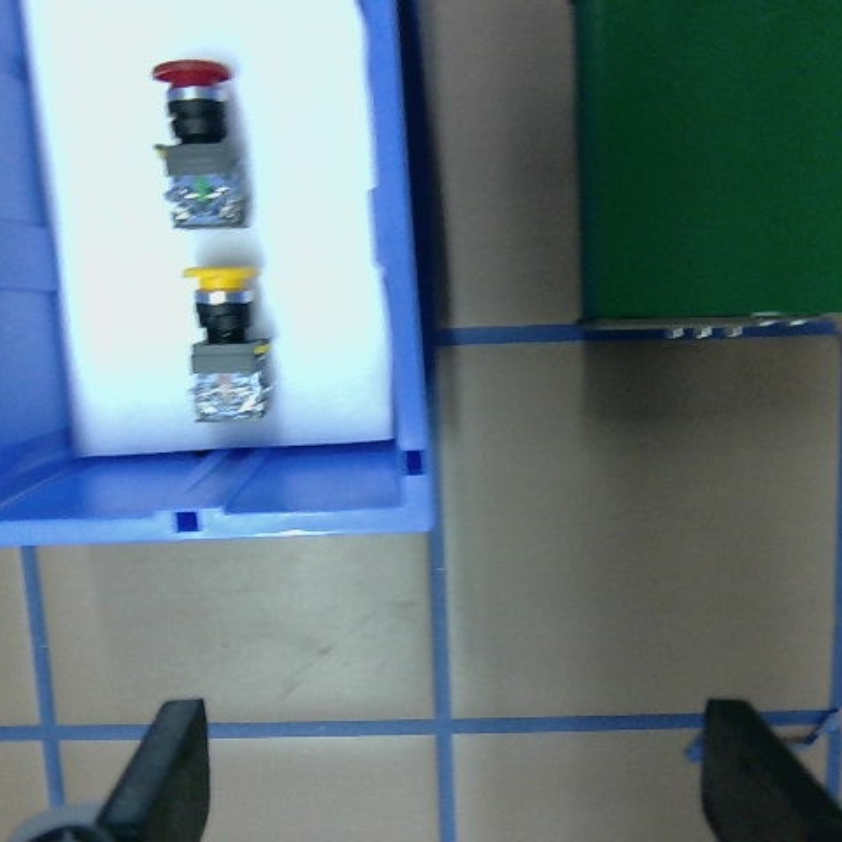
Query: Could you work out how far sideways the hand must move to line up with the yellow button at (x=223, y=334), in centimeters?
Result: 10.2 centimeters to the left
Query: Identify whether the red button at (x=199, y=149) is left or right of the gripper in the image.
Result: left
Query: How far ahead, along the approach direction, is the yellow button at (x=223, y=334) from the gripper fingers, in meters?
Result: roughly 0.255 meters
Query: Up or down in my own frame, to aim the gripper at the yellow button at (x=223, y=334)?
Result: up
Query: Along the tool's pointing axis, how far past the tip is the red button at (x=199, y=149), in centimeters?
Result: roughly 24.4 centimeters
